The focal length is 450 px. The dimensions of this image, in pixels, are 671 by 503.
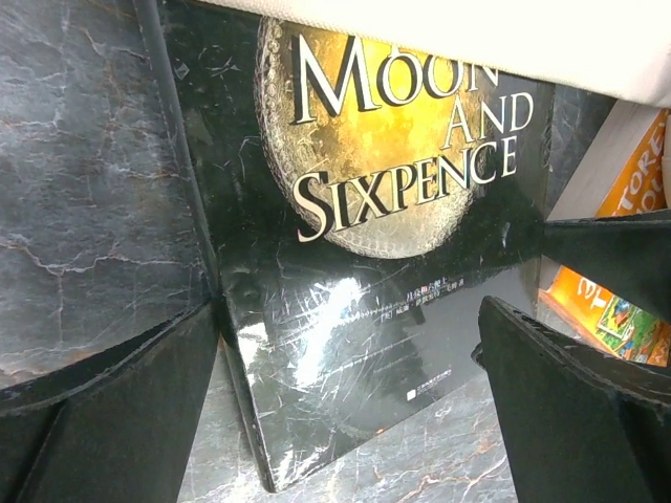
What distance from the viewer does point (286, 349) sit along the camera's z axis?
0.498 feet

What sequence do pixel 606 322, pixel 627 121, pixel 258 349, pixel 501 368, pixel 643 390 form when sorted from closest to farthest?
1. pixel 643 390
2. pixel 501 368
3. pixel 258 349
4. pixel 627 121
5. pixel 606 322

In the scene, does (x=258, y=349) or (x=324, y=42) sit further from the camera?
(x=258, y=349)

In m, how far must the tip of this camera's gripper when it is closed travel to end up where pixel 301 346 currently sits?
0.021

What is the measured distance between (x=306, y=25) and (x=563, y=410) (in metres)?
0.111

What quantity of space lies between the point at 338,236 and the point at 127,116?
6.9 cm

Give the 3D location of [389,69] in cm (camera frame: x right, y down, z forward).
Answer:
(1.6, -5.5, 13.7)

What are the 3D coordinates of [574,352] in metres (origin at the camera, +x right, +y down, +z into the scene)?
(0.051, 0.022, 0.095)

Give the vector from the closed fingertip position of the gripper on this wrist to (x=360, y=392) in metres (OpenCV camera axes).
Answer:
(0.006, 0.036, 0.027)

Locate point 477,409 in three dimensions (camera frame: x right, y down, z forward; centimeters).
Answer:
(8.1, 9.0, 25.6)

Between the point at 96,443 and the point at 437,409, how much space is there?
190 mm

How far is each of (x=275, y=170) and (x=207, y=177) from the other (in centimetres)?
1.9

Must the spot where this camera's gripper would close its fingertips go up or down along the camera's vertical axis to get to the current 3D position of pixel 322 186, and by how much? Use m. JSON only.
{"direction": "up", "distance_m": 0.039}

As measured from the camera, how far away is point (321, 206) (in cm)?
14.0

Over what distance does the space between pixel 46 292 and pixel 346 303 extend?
3.51 inches

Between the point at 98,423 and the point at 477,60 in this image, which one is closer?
the point at 98,423

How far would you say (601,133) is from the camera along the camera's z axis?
0.234 metres

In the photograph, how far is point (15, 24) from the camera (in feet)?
0.350

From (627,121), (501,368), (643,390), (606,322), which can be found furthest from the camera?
(606,322)

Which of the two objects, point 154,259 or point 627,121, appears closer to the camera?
point 154,259

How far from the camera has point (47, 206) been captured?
12.1 centimetres

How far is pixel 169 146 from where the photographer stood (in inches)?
5.15

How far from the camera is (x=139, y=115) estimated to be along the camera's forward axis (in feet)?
0.410

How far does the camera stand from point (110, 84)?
0.119m

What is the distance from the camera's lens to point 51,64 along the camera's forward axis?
112mm

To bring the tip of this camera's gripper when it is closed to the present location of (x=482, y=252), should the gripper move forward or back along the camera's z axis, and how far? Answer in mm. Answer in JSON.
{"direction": "forward", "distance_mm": 37}

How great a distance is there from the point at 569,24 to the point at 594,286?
0.139 m
